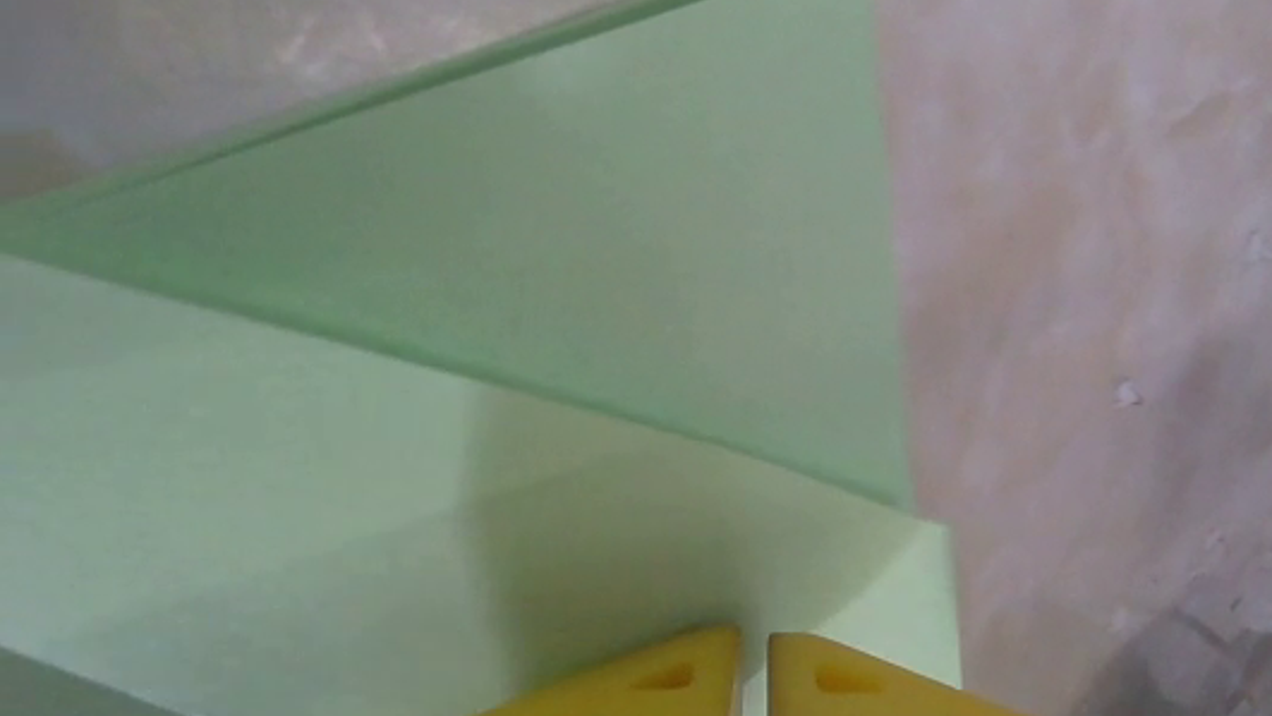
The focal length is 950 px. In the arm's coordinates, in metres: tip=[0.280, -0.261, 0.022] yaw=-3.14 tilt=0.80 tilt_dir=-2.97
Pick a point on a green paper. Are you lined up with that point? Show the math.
Green paper: at (616, 211)
Going straight down, the gripper lands at: (704, 643)
Offset right in the picture ≈ -0.010 m
Offset up in the picture ≈ 0.047 m
Picture right, in the arm's axes = (cos(yaw), sin(yaw)) = (cos(-3.14), sin(-3.14)) = (-1.000, -0.002)
Picture up, in the arm's axes = (-sin(yaw), cos(yaw)) = (0.002, -1.000)
Move = offset right · picture right + offset up · picture up = -0.010 · (-1.000, -0.002) + 0.047 · (0.002, -1.000) = (0.010, -0.047) m
New position = tip + move = (0.280, -0.261) + (0.010, -0.047) = (0.290, -0.308) m
Length of the move = √(0.010² + (-0.047)²) = 0.048 m
Lined up (within 0.02 m)? 0.048 ≥ 0.02, so no
